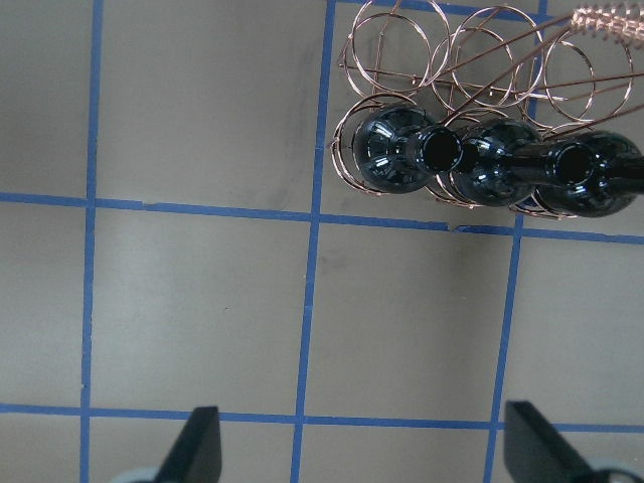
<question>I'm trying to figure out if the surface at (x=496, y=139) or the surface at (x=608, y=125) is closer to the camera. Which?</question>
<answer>surface at (x=496, y=139)</answer>
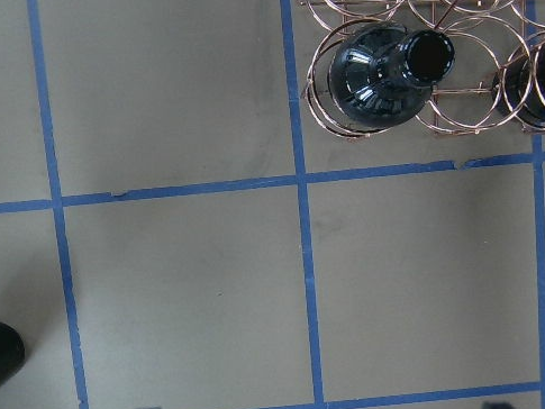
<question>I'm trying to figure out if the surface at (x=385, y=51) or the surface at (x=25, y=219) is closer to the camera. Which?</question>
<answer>surface at (x=385, y=51)</answer>
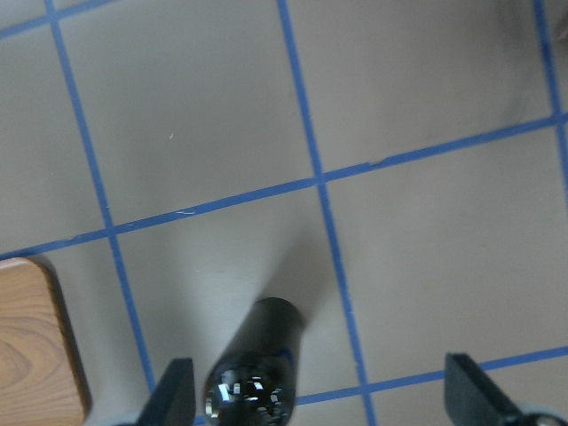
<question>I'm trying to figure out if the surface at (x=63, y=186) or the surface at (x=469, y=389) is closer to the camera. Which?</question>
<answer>surface at (x=469, y=389)</answer>
